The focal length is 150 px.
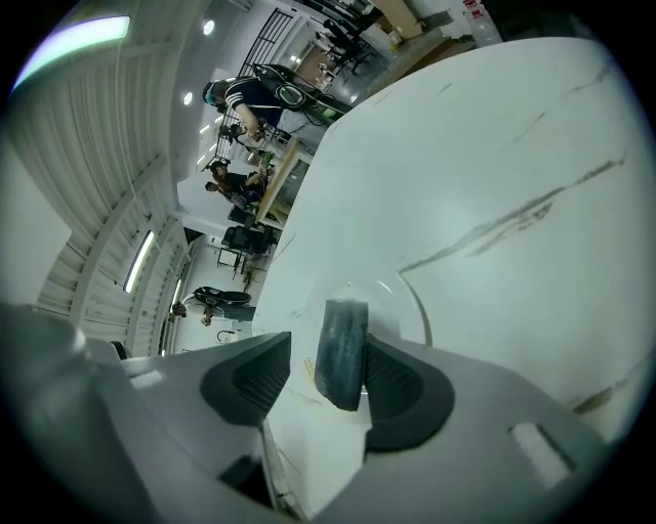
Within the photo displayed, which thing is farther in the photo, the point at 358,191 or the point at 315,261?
the point at 315,261

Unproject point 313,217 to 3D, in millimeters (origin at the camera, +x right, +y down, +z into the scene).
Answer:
(-24, -84, 304)

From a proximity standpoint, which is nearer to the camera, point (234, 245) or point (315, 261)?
point (315, 261)

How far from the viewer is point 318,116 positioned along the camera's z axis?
83.3 centimetres

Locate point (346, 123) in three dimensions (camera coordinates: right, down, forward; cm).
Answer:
(5.3, -32.7, 30.1)

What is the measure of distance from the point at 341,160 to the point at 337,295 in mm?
249

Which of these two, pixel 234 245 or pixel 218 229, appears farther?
pixel 218 229

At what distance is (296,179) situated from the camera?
2369mm

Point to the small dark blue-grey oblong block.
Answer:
(342,370)

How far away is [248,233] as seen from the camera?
2911 mm

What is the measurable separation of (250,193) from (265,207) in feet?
1.788

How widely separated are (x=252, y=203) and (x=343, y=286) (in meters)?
2.072

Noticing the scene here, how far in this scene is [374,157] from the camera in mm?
186

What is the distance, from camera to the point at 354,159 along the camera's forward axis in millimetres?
231

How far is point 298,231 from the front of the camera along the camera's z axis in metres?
0.350

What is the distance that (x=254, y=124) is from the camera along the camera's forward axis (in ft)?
2.545

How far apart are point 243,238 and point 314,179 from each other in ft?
9.806

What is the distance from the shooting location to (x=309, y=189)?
1.225 ft
